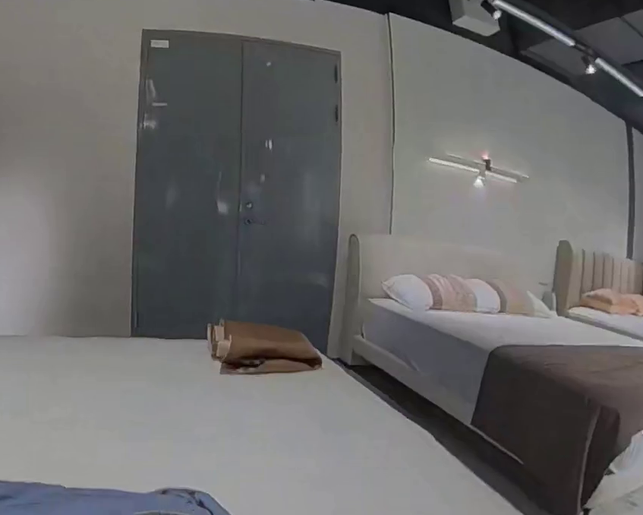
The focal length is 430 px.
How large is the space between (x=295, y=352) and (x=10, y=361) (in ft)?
2.48

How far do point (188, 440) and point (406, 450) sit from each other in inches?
15.15

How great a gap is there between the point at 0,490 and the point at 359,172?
3.14 metres

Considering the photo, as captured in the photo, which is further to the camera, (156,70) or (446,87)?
(446,87)

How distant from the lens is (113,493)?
42.6 centimetres

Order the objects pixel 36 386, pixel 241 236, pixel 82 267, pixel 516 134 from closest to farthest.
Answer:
pixel 36 386 → pixel 82 267 → pixel 241 236 → pixel 516 134

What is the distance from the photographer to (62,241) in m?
2.50

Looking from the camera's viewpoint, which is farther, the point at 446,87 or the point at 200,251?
the point at 446,87

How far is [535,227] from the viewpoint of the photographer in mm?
3971

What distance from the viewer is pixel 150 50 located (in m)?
2.68

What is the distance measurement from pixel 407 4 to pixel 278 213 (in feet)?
7.36

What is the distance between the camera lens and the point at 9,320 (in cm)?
234.6

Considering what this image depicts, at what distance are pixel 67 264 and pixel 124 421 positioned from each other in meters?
2.29

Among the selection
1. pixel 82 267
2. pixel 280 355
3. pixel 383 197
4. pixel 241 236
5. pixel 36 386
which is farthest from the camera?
pixel 383 197

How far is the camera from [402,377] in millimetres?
2480

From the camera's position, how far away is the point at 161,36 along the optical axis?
8.874 ft

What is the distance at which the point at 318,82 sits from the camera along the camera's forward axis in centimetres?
314.7

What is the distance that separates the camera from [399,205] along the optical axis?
11.220 feet

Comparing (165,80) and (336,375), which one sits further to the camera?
(165,80)

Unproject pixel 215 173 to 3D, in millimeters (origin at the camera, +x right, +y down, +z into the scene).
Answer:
(-695, -585, 2890)

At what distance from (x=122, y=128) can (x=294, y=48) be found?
4.612ft

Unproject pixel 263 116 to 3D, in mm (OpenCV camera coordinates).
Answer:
(-365, -1003, 2999)

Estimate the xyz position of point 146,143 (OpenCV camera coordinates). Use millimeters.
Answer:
(-1125, -804, 2699)
